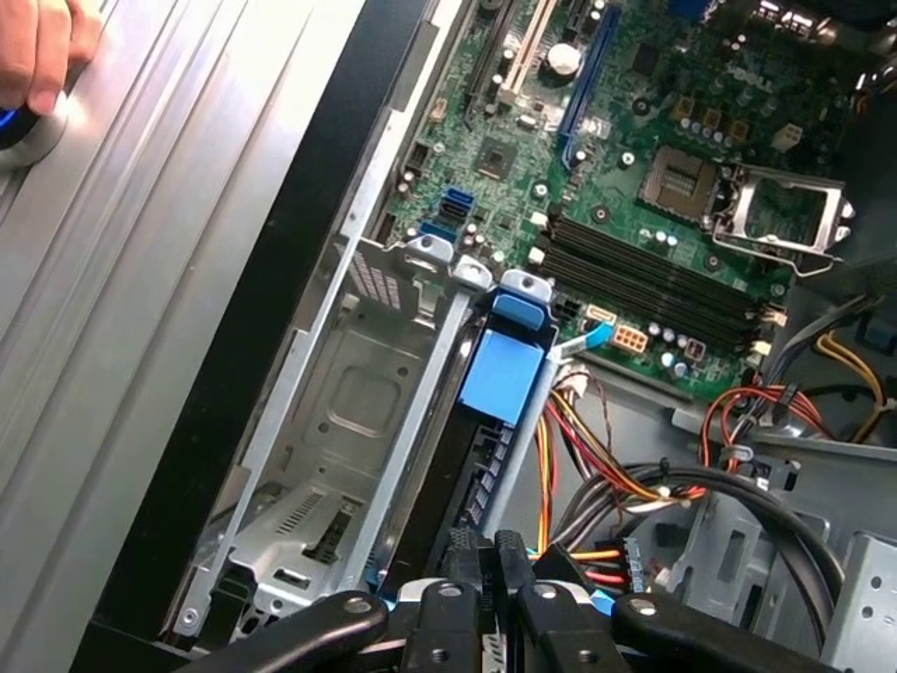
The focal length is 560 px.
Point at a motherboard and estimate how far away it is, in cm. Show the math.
Pixel: (659, 168)
Endpoints: (445, 71), (829, 243)
Size in pixels = sqrt((829 - 445)**2 + (243 - 71)**2) = 421 px
Actual size ~ 25.2 cm
Depth = focal length * actual size / size in pixels = 560 * 25.2 / 421 = 33.5 cm
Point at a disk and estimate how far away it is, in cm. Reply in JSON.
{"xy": [484, 449], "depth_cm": 18.7}
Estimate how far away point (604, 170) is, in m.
0.345
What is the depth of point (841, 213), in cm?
32.3
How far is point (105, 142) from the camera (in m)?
0.343
